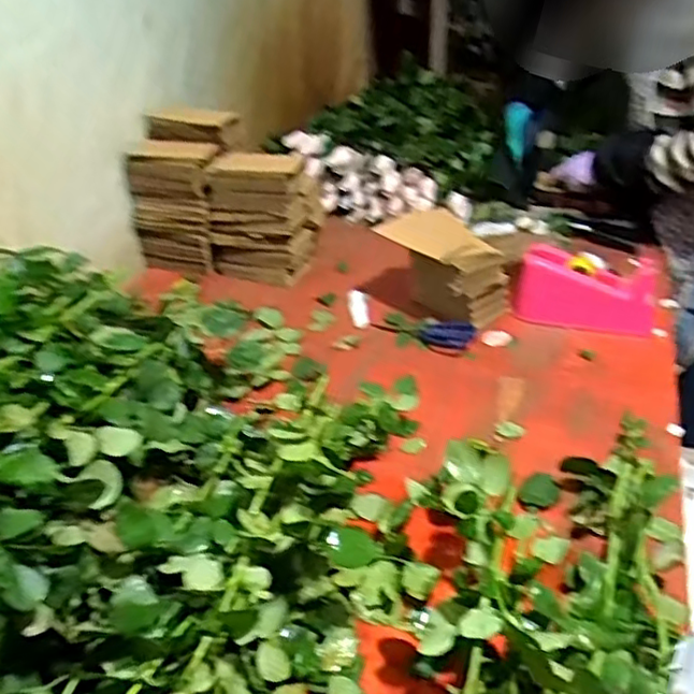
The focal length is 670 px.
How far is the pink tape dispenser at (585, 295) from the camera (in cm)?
104.1
